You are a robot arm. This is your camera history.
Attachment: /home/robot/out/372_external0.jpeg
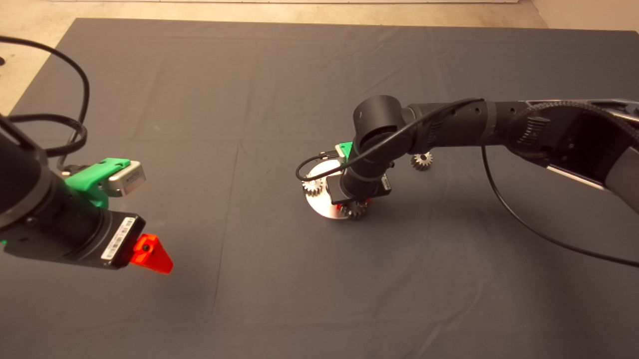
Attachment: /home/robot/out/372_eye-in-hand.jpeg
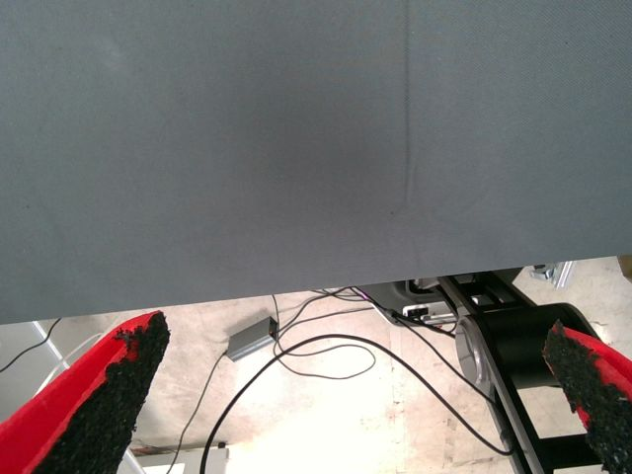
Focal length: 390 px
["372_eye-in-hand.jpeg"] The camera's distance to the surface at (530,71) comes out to 23.8 cm.
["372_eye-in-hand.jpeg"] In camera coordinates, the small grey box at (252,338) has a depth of 151.2 cm.
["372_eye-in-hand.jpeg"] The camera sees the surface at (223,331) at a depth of 155.9 cm.
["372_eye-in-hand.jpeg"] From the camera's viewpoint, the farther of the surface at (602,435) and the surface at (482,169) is the surface at (482,169).
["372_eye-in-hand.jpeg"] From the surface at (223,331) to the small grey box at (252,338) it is 13.4 cm.
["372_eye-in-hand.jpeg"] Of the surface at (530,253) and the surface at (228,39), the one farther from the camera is the surface at (530,253).
